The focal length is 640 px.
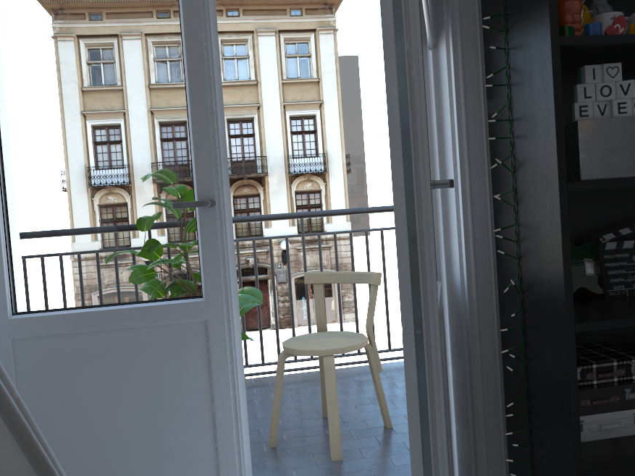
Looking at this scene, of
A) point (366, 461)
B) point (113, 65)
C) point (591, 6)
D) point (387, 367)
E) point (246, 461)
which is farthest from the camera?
point (387, 367)

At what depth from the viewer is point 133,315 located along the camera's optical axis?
1.73 metres

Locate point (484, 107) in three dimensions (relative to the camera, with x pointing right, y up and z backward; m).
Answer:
(0.44, 0.34, -1.68)

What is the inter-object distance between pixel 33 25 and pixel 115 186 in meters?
0.46

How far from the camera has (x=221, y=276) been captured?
5.77ft

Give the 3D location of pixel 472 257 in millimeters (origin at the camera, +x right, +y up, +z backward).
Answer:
(412, -51, -1697)

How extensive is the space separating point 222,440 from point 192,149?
0.80 meters

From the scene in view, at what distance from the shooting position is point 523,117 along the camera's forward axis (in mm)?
1471

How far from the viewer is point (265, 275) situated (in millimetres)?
24005

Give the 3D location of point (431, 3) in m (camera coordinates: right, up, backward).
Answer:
(0.32, 0.65, -1.77)

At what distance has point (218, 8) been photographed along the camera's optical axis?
23438mm

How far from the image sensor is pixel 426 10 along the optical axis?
1404 millimetres

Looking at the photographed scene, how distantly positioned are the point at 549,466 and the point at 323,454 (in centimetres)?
134

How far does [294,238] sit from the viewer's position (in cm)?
2408

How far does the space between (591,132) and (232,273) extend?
99cm

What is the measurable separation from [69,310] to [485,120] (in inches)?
47.6

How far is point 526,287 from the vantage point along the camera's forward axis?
1.53 metres

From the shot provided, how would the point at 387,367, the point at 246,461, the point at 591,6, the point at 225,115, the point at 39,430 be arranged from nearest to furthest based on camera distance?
the point at 39,430, the point at 591,6, the point at 246,461, the point at 387,367, the point at 225,115

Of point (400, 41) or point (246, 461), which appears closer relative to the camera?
point (400, 41)

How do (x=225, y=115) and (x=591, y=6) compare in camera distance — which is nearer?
(x=591, y=6)

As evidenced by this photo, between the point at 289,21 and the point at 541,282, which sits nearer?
the point at 541,282

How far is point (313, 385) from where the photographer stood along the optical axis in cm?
368

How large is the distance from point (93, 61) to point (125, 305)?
0.65 meters
